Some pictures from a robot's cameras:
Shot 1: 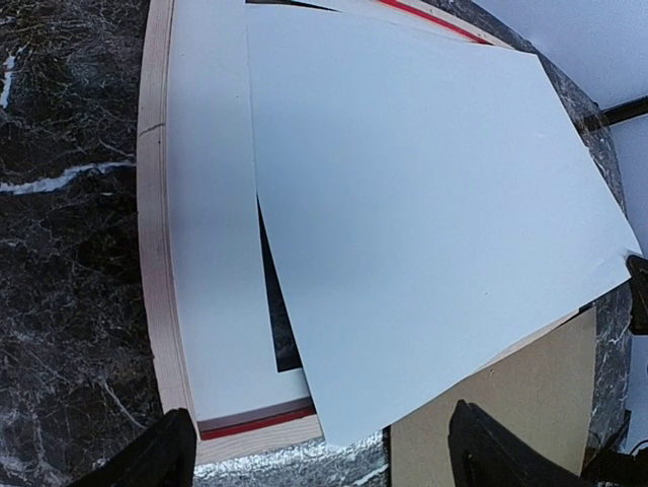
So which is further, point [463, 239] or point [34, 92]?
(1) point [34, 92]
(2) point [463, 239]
(2) point [463, 239]
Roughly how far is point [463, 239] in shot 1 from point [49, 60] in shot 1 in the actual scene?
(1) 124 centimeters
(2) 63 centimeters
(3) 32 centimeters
(3) 32 centimeters
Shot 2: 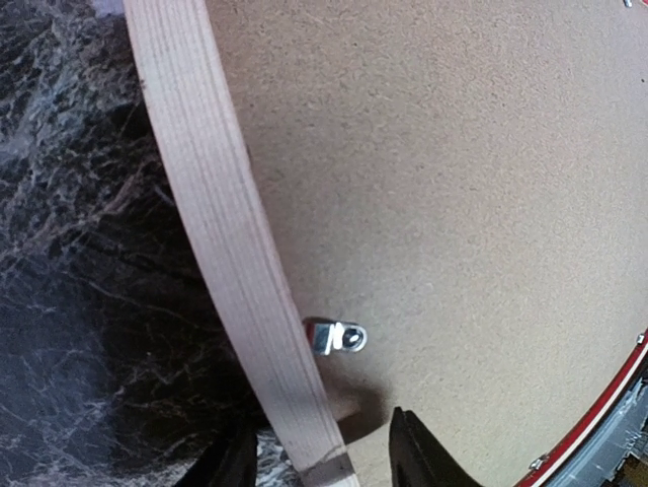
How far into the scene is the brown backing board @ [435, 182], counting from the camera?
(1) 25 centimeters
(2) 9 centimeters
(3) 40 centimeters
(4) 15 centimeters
(2) 9 centimeters
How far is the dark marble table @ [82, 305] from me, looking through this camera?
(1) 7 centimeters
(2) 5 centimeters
(1) 7 centimeters
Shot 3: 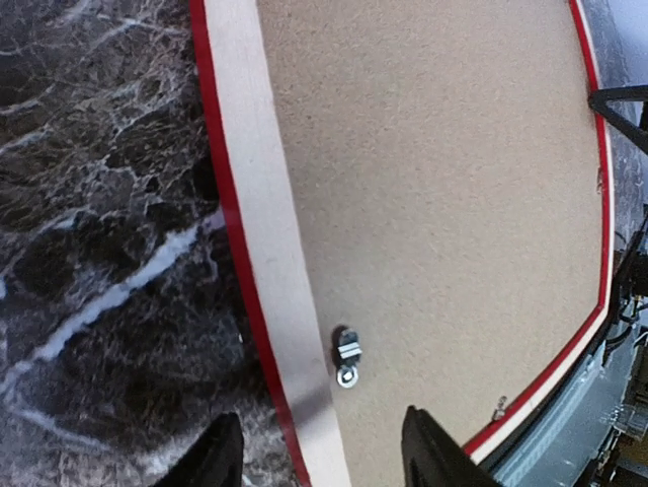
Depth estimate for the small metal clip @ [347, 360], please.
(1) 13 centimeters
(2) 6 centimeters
(1) 13 centimeters
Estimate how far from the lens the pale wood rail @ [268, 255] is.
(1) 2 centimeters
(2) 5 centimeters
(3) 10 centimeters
(3) 10 centimeters
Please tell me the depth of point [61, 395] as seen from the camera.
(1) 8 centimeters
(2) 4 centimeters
(1) 8 centimeters
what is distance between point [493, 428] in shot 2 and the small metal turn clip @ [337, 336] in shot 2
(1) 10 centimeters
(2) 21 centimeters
(1) 10 centimeters
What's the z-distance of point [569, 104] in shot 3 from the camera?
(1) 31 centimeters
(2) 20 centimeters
(2) 20 centimeters
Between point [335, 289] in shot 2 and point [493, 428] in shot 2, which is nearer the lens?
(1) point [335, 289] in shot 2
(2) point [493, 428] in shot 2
(1) point [335, 289] in shot 2
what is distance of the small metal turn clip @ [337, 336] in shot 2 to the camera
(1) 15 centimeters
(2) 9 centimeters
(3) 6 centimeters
(2) 9 centimeters
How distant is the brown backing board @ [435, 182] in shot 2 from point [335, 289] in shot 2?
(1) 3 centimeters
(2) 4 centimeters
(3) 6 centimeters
(2) 4 centimeters
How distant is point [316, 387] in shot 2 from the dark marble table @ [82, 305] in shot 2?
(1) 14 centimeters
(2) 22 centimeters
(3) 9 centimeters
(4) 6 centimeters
(4) 6 centimeters
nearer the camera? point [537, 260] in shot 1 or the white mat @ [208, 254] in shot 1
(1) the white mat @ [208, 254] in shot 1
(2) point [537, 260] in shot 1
(1) the white mat @ [208, 254] in shot 1
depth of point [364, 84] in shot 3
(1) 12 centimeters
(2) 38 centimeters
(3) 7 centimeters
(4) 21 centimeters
(1) 12 centimeters
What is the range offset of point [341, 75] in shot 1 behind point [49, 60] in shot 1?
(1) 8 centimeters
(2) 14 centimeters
(1) 8 centimeters
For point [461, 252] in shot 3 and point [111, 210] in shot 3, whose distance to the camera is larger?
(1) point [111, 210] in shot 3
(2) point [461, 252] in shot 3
(2) point [461, 252] in shot 3
